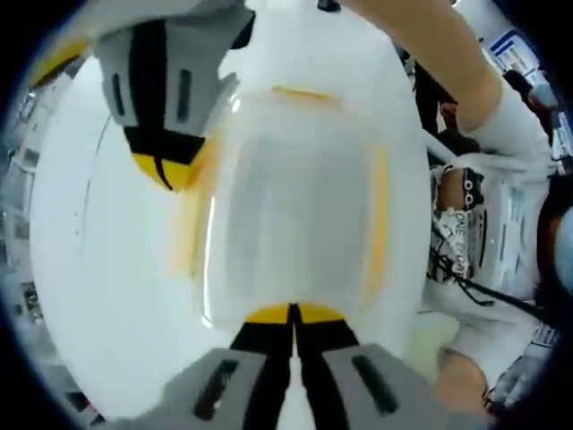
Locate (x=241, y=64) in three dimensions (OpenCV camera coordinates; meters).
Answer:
(-0.074, -0.224, 0.210)

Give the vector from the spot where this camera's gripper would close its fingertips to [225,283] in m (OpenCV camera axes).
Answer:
(-0.068, 0.023, 0.061)

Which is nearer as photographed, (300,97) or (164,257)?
(164,257)

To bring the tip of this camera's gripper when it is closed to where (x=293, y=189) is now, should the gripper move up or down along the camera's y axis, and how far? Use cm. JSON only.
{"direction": "up", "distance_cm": 7.7}

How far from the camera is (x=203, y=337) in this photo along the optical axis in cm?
17.6

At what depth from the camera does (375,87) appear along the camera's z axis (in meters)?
0.23

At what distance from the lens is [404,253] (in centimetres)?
20.6

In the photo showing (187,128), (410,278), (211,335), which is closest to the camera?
(187,128)

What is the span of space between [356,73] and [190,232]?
0.33m

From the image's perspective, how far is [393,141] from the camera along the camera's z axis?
21.8cm

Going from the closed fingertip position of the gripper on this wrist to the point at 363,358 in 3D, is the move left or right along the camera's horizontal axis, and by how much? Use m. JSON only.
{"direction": "right", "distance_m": 0.028}

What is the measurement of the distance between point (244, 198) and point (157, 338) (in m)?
0.23

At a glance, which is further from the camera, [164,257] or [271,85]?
[271,85]

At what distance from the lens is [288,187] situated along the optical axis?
200 mm

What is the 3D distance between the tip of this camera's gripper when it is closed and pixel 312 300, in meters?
0.08

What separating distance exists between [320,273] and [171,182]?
6.49 inches

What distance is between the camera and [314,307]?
96 mm

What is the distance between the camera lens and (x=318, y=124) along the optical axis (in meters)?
0.21

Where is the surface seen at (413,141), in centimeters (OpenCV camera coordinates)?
(18.1, -10.9, 22.2)

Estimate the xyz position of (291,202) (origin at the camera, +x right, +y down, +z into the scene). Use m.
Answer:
(0.001, -0.014, 0.199)

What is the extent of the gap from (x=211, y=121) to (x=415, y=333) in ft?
1.25

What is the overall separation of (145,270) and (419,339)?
44.5 cm

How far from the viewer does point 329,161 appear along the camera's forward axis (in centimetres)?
20.6

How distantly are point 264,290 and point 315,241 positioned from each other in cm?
7.6

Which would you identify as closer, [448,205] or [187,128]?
[187,128]

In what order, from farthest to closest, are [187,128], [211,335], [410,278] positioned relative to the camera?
[410,278] → [211,335] → [187,128]

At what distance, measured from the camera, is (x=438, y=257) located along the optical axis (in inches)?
9.06
